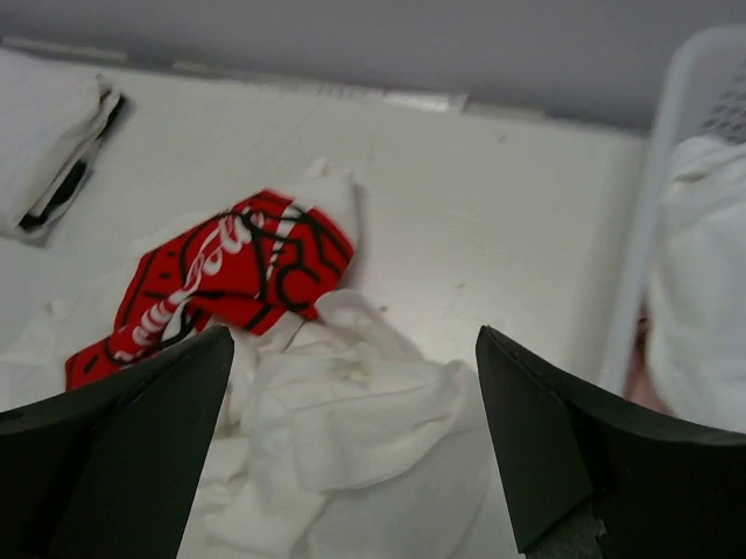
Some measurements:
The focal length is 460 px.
### Quick check: is the white shirt near (699, 291) more than 20 in away from the fingertips on the gripper, as the crow flies?
No.

### Looking at this image, would you say the white basket near (653, 233) sits within 20 in of the gripper's fingertips in a direct line?
Yes.

